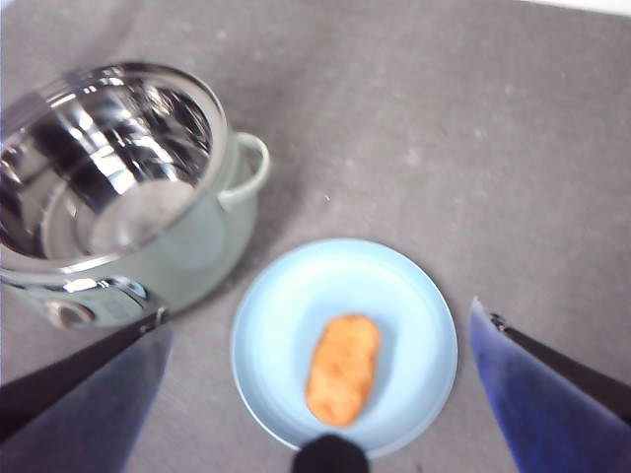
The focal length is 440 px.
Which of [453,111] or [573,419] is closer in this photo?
[573,419]

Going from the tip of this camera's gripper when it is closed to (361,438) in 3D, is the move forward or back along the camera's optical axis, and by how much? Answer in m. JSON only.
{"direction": "forward", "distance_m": 0.235}

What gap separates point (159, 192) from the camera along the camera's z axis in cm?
51.4

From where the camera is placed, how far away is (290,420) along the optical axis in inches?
14.93

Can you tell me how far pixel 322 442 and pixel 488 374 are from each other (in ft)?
0.93

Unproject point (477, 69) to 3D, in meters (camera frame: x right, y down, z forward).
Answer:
(0.202, -0.218, 0.586)

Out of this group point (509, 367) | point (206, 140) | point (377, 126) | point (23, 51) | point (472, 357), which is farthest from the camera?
point (23, 51)

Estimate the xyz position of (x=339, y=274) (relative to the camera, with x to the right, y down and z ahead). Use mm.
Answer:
(16, 40, 446)

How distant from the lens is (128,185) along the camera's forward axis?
1.701ft

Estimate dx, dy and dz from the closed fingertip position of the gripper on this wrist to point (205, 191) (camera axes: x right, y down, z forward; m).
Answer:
(-0.095, -0.061, 0.225)

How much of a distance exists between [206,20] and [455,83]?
398 millimetres

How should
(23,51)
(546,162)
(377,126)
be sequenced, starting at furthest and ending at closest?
(23,51), (377,126), (546,162)

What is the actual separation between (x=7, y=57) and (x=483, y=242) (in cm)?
75.6

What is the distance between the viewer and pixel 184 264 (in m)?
0.38

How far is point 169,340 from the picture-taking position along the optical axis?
0.419 feet

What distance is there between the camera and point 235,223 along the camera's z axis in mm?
412

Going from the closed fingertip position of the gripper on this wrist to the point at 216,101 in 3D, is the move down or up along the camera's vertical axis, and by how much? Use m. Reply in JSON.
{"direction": "up", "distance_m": 0.147}

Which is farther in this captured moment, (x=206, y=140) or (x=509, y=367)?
(x=206, y=140)

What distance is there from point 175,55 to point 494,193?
1.612 ft

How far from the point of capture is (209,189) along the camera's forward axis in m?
0.36

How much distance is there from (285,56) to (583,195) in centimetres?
42.4

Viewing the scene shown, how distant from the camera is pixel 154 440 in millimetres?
388

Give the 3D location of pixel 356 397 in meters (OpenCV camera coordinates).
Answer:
(0.026, 0.126, 0.345)

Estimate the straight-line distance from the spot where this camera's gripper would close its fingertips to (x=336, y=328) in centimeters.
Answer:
24.4

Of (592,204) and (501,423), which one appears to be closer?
(501,423)

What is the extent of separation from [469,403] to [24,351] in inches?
16.70

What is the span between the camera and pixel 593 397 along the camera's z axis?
0.08m
